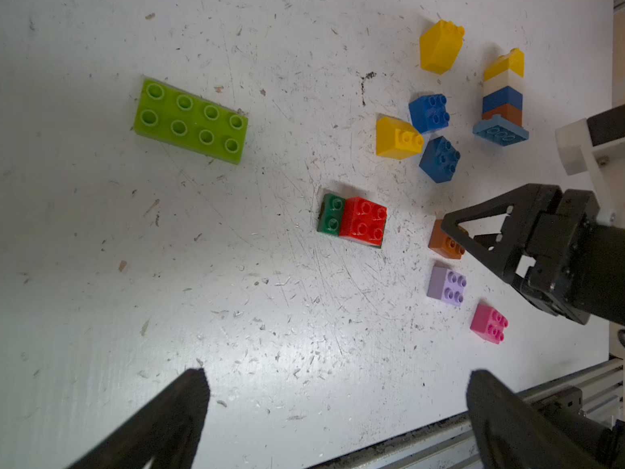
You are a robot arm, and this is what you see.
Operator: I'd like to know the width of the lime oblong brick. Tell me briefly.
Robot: Around 34 millimeters, I'd say.
